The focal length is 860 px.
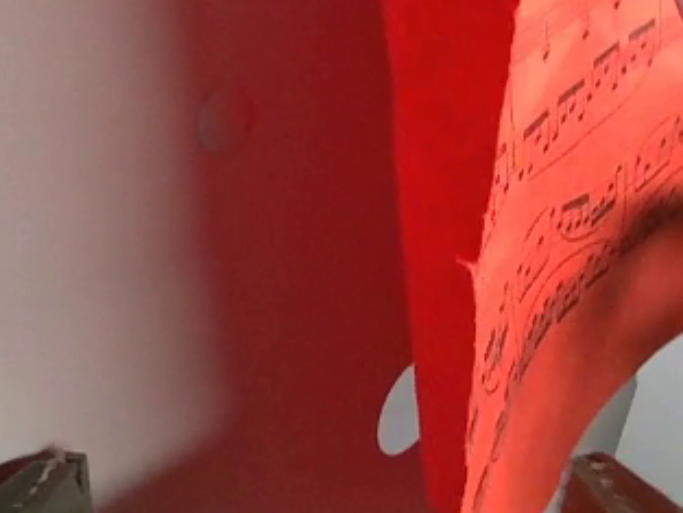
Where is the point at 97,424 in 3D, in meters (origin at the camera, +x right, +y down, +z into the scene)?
(-0.030, 0.021, 0.107)

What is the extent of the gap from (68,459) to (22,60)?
4.2cm

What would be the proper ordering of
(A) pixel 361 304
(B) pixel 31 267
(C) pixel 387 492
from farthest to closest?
(C) pixel 387 492, (A) pixel 361 304, (B) pixel 31 267

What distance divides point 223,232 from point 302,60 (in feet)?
0.08

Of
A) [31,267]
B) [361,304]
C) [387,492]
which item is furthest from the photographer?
[387,492]

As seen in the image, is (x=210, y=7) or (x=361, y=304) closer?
(x=210, y=7)

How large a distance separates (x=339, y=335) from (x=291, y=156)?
0.04 meters

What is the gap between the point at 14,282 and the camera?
0.09 metres

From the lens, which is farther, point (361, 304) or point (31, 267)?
point (361, 304)

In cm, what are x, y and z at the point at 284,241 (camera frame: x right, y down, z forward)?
(-0.8, -0.2, 12.2)

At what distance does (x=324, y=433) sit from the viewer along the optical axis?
14.4 cm

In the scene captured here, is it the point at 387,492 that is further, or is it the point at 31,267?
the point at 387,492

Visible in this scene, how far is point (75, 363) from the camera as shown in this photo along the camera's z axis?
0.331 feet

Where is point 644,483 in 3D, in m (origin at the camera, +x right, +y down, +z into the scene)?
(0.029, 0.022, 0.084)

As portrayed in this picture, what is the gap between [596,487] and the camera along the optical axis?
3.34 inches

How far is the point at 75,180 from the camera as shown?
93 millimetres

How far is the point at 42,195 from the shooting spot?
0.09 m

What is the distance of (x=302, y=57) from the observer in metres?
0.11

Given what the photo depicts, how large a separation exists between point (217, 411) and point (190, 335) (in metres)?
0.01

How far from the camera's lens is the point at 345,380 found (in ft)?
0.47

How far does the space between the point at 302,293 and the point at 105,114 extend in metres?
0.05

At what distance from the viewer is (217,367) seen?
0.393ft
